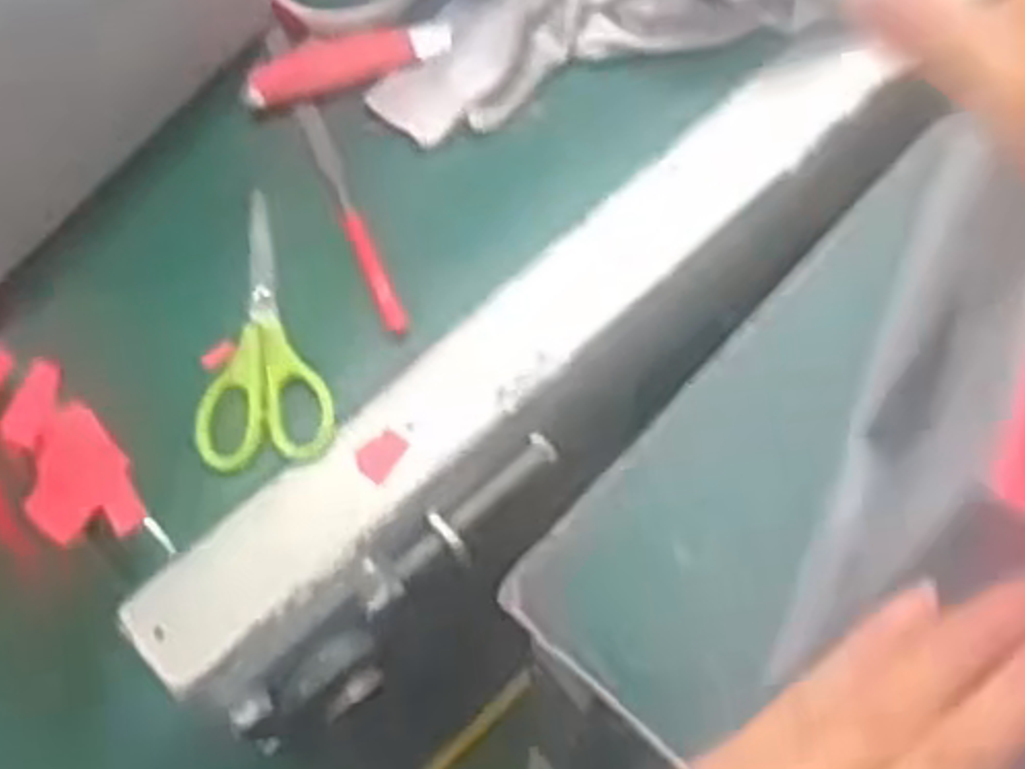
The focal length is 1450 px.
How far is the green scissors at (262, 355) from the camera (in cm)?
61.9
